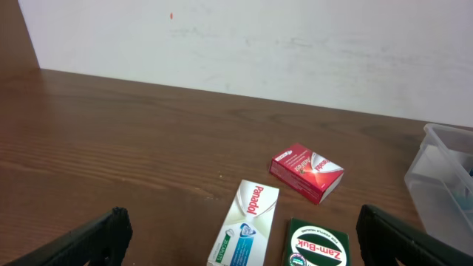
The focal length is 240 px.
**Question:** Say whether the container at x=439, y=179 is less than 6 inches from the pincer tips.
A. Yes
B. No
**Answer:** B.

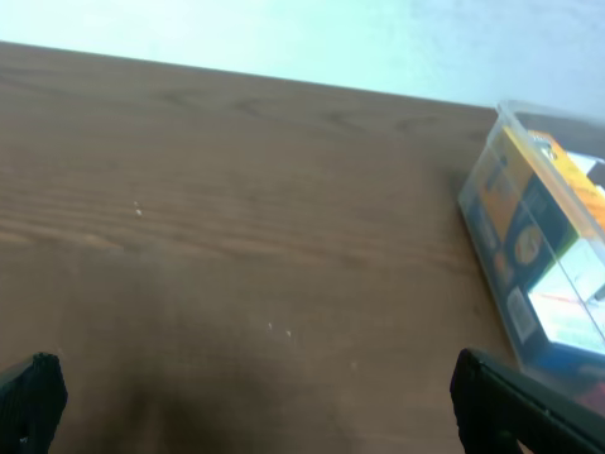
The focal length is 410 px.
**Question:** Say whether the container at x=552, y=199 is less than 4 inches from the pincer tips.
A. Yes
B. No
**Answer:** B.

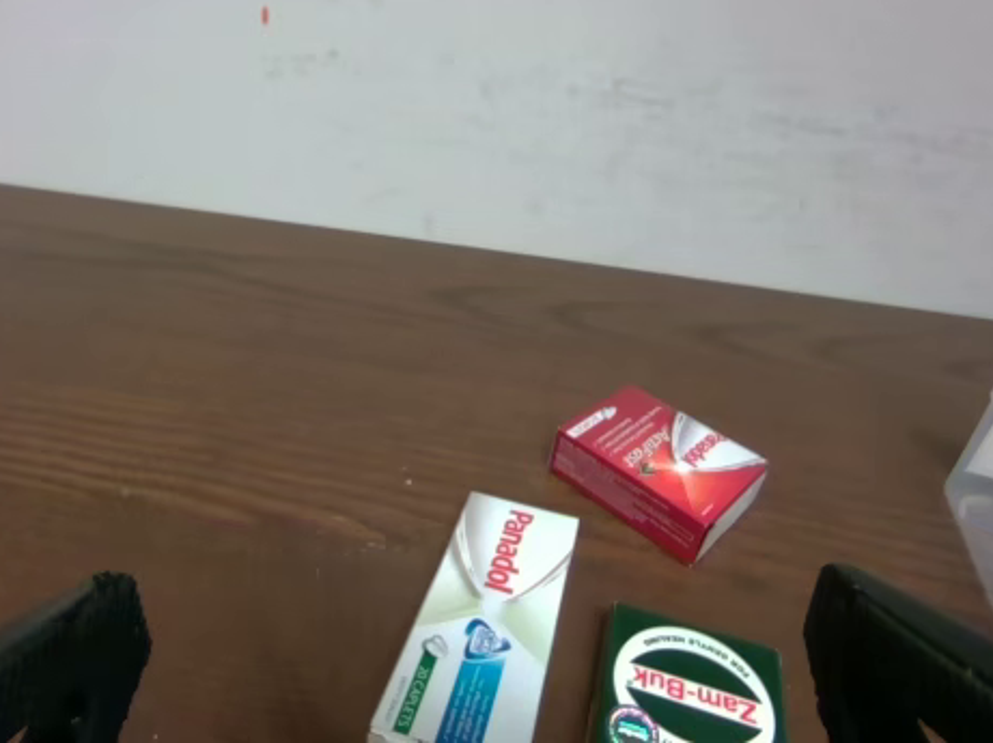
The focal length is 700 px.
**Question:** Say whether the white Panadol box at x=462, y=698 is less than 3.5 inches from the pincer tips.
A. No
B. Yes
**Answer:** A.

